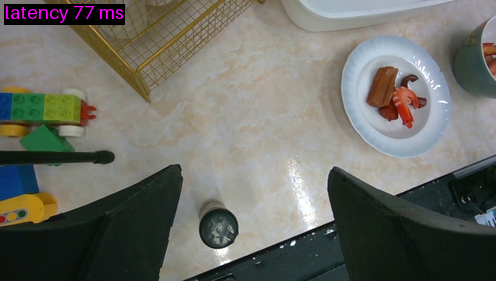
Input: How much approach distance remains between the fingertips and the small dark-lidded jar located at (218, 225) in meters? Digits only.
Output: 0.020
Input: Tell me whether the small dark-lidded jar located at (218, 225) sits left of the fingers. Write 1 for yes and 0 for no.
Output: 1
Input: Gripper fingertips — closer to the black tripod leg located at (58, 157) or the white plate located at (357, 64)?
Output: black tripod leg
